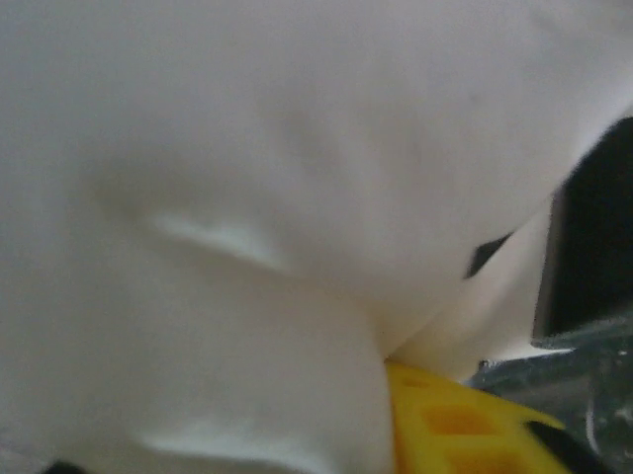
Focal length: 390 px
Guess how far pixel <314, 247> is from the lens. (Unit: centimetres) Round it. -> 7 cm
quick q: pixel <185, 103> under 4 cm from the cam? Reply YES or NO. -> NO
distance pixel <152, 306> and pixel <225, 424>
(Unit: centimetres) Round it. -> 2 cm
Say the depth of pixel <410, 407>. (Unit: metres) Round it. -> 0.07 m
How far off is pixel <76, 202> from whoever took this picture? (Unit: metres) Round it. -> 0.06 m
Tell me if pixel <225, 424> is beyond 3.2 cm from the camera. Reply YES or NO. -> YES
